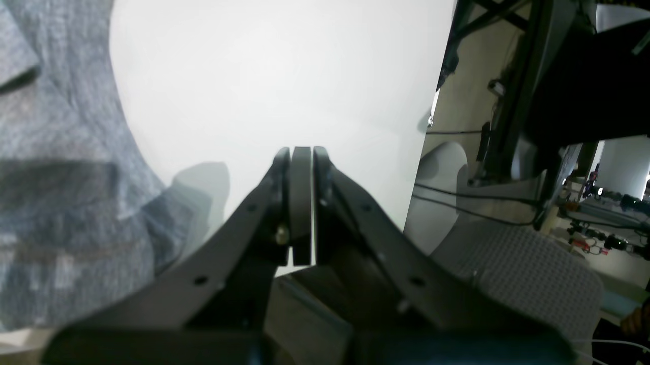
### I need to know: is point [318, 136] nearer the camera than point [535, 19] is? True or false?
true

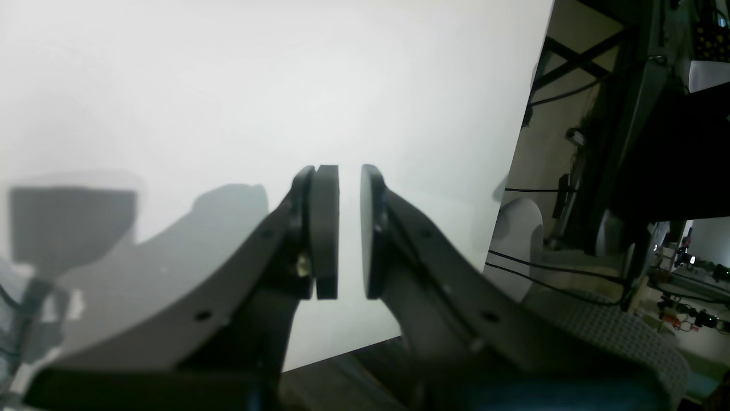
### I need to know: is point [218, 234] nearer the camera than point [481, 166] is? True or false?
true

